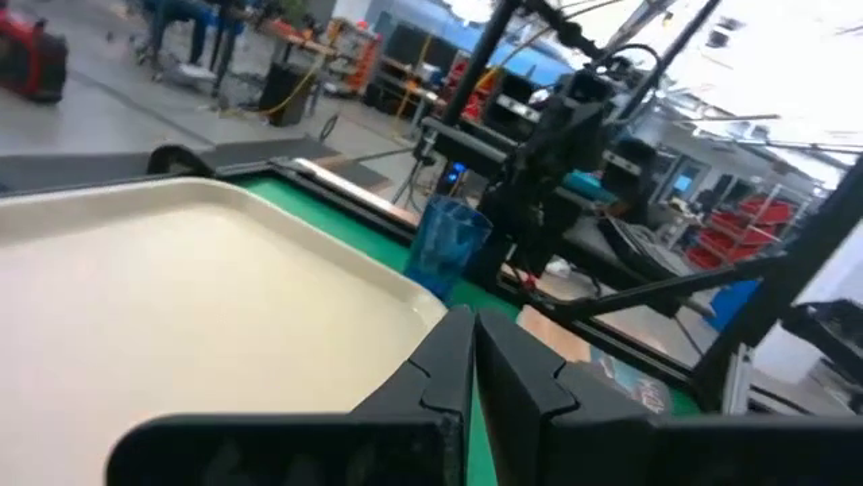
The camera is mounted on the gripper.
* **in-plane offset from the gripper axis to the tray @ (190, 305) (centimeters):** left: 21.2, then down: 11.2
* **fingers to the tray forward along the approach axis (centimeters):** 22.2
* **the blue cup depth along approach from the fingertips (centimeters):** 39.5
